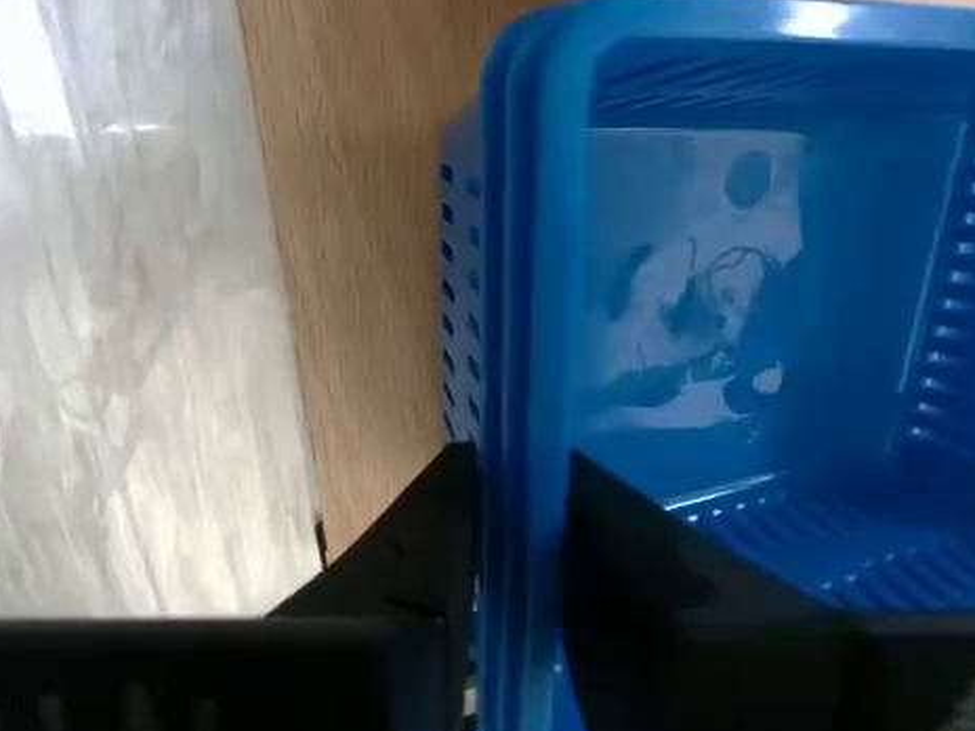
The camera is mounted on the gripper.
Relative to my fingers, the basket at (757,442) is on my right.
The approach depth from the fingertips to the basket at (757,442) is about eleven centimetres.
